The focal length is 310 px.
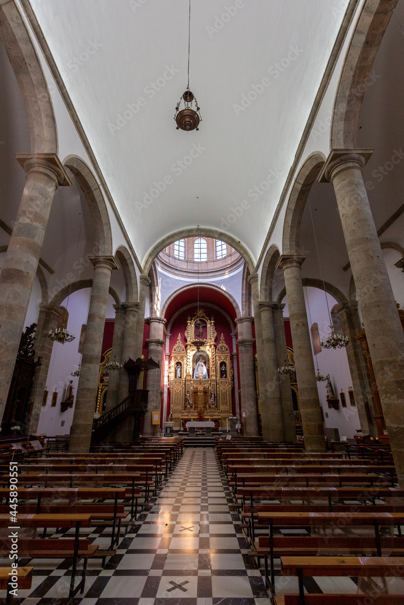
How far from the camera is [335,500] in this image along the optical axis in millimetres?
3986

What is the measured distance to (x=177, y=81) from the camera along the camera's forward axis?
7.79 meters

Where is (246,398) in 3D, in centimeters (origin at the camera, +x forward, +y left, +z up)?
(1650, -236, -509)

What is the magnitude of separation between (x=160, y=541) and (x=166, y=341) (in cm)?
2021

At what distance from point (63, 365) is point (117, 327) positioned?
5415 millimetres

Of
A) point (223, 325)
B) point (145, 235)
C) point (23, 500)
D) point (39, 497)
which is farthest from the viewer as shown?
point (223, 325)

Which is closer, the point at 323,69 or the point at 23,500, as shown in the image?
the point at 23,500

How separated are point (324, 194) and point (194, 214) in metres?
5.48

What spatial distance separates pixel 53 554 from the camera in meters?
2.34

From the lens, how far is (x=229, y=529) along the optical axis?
12.1ft

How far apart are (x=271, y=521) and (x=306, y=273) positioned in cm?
1344

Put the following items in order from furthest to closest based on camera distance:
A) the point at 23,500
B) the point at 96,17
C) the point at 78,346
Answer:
the point at 78,346, the point at 96,17, the point at 23,500

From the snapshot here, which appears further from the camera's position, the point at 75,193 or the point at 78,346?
the point at 78,346

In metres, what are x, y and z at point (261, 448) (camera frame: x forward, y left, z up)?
(7.71, -1.46, -3.59)

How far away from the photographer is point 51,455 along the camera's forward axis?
616cm

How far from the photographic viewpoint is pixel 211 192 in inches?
465

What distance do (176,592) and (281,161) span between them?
383 inches

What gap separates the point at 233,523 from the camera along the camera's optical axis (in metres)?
3.92

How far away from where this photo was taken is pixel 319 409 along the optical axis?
7.60 metres

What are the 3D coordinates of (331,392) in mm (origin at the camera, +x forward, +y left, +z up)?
(16375, -6779, -4736)

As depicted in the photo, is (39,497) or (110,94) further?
(110,94)

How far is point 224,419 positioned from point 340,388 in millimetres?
8204

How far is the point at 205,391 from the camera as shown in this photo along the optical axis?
21531mm
